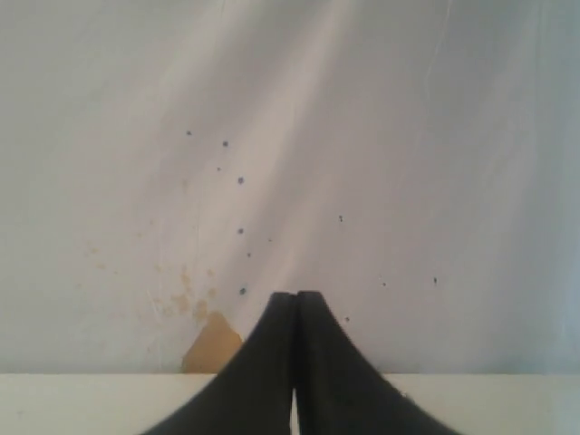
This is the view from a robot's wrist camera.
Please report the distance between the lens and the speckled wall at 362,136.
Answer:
67.8 centimetres.
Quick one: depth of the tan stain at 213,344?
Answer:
71.5 centimetres.
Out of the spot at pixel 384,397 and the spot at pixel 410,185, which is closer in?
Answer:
The spot at pixel 384,397.
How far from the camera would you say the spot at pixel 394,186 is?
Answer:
70.1 centimetres.
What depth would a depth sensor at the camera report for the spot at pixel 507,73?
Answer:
68.3 centimetres.
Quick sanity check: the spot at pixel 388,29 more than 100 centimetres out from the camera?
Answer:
Nope.
